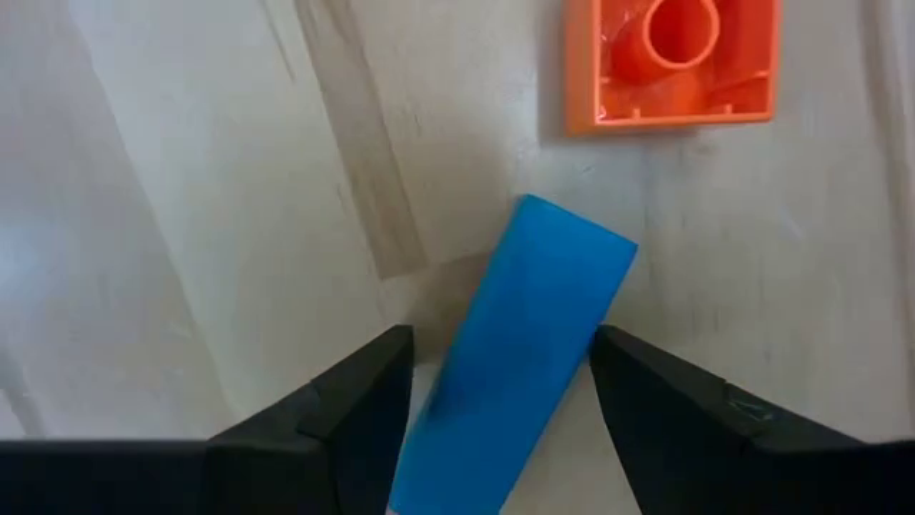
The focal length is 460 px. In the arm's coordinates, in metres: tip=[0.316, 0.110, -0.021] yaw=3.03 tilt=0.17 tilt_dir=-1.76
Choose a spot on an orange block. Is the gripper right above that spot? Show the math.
Orange block: pixel (672, 59)
Going straight down, the gripper lands at: (504, 342)
Error right in the picture ≈ 0.028 m
Error up in the picture ≈ 0.058 m
Picture right, in the arm's axes = (cos(yaw), sin(yaw)) = (cos(3.03), sin(3.03)) = (-0.994, 0.111)
Picture up, in the arm's axes = (-sin(yaw), cos(yaw)) = (-0.111, -0.994)
Move = error right × picture right + error up × picture up = 0.028 × (-0.994, 0.111) + 0.058 × (-0.111, -0.994) = (-0.034, -0.055) m
Goal = tip + move = (0.316, 0.110) + (-0.034, -0.055) = (0.282, 0.055) m
Distance to move = √((-0.034)² + (-0.055)²) = 0.065 m
Lined up (within 0.02 m)? 0.065 ≥ 0.02, so no
